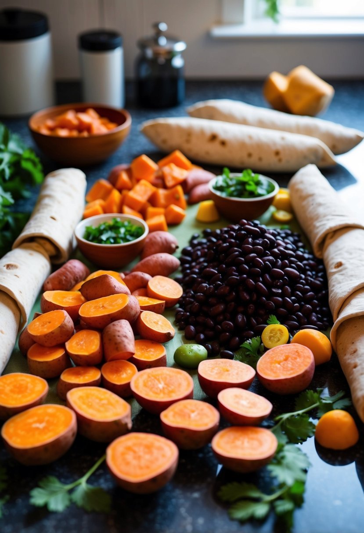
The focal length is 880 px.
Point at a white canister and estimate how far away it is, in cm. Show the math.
Location: (102, 67)
Endpoints: (98, 30), (106, 104)
Span in pixels = sqrt((106 - 98)^2 + (104 - 30)^2) = 74 px
Actual span ≈ 10.4 cm
Distance from the camera = focal length * actual span / span in pixels = 880 * 10.4 / 74 = 123.7 cm
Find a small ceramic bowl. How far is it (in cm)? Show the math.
Location: (81, 143)
Endpoints: (34, 138), (129, 131)
Span in pixels = sqrt((129 - 34)^2 + (138 - 131)^2) = 95 px
Actual span ≈ 12.0 cm
Distance from the camera = focal length * actual span / span in pixels = 880 * 12.0 / 95 = 111.2 cm
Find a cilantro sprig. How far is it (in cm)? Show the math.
Location: (71, 494)
Endpoints: (31, 494), (106, 493)
Span in pixels = sqrt((106 - 31)^2 + (494 - 493)^2) = 75 px
Actual span ≈ 6.2 cm
Distance from the camera = focal length * actual span / span in pixels = 880 * 6.2 / 75 = 72.7 cm
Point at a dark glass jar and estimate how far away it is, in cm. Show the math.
Location: (160, 70)
Endpoints: (160, 106), (161, 22)
Span in pixels = sqrt((161 - 160)^2 + (106 - 22)^2) = 84 px
Actual span ≈ 12.0 cm
Distance from the camera = focal length * actual span / span in pixels = 880 * 12.0 / 84 = 125.7 cm
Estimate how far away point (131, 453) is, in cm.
72.7
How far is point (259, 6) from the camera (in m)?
1.384
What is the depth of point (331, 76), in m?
1.412
